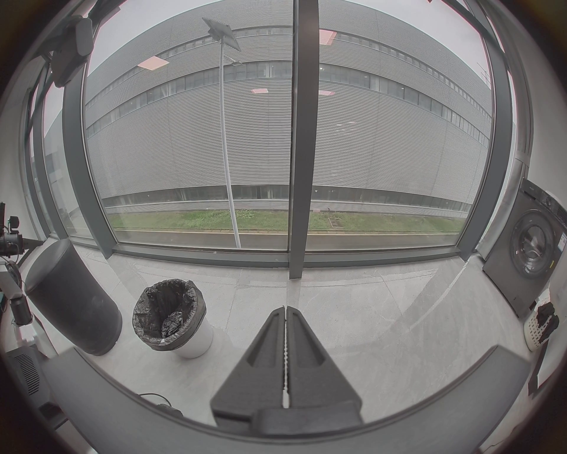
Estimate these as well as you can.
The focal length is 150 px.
I'd like the distance from the camera to pixel <340, 325>. Give it in meters. No need to be exact. Answer in JSON. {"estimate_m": 0.56}
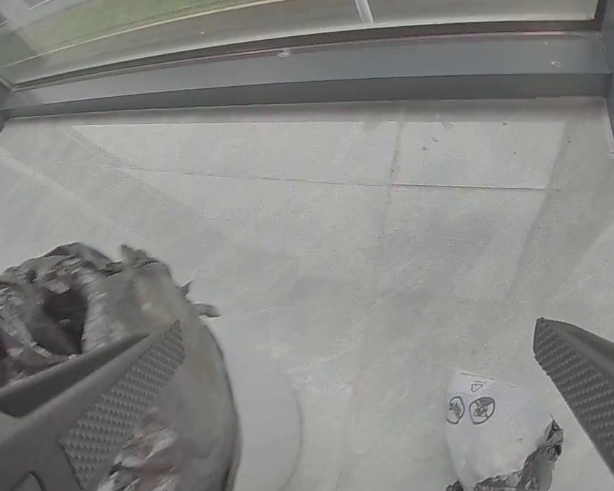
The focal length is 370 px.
I'd like the distance from the camera to pixel <224, 210>. Give it in meters. No need to be exact. Answer in JSON. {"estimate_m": 0.51}
